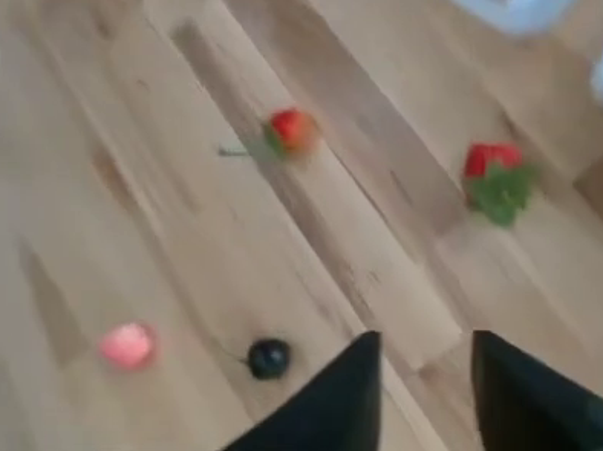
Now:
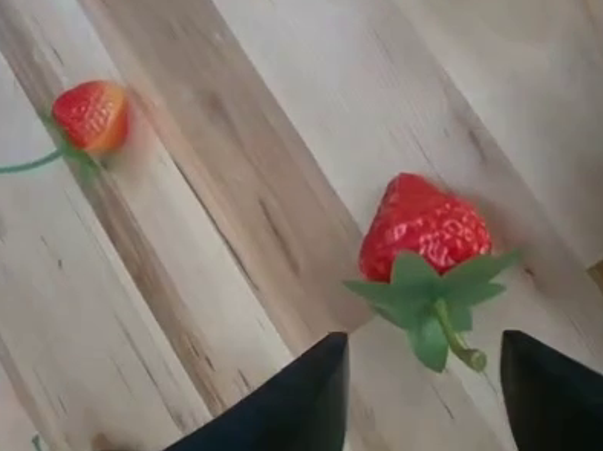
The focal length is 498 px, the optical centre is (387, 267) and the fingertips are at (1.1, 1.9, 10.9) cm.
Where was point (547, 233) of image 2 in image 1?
[548, 167]
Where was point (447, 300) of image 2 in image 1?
[509, 190]
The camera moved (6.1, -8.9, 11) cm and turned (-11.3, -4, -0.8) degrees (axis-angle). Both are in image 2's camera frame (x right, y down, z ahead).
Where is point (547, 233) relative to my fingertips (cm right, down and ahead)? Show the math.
Match in image 1: (548, 167)
Lens distortion: small
Without the rotation = (548, 167) rotated by (11.3, 4, 0.8) degrees = (601, 58)
Shift in y = 58 − 233 = -175 px
Pixels from centre = 58 − 267 = -209 px
Depth = (focal length × move down − pixels from centre × move ahead) / shift = (498 × (-8.9) − (-209) × 11) / (-175) = (-4432.2 − (-2299)) / (-175) = -2133.2 / (-175) = 12.2 cm
Right of the camera = (x − centre x) × depth / focal length = (547 − 387) × 12.2 / 498 = 3.9 cm
Down from the camera = (y − centre y) × depth / focal length = (233 − 267) × 12.2 / 498 = -0.8 cm
From the fingertips = (right, down, depth) − fingertips = (3.9, -0.8, 12.2) − (1.1, 1.9, 10.9) = (2.8, -2.7, 1.3) cm
Would closing now pinch that exact spot? no
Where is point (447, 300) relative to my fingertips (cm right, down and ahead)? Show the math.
Match in image 1: (509, 190)
Lens distortion: small
Without the rotation = (509, 190) rotated by (11.3, 4, 0.8) degrees = (556, 84)
Shift in y = 84 − 300 = -216 px
Pixels from centre = 84 − 267 = -183 px
Depth = (focal length × move down − pixels from centre × move ahead) / shift = (498 × (-8.9) − (-183) × 11) / (-216) = (-4432.2 − (-2013)) / (-216) = -2419.2 / (-216) = 11.2 cm
Right of the camera = (x − centre x) × depth / focal length = (447 − 387) × 11.2 / 498 = 1.3 cm
Down from the camera = (y − centre y) × depth / focal length = (300 − 267) × 11.2 / 498 = 0.7 cm
From the fingertips = (right, down, depth) − fingertips = (1.3, 0.7, 11.2) − (1.1, 1.9, 10.9) = (0.2, -1.2, 0.3) cm
Would closing now pinch that exact spot? maybe
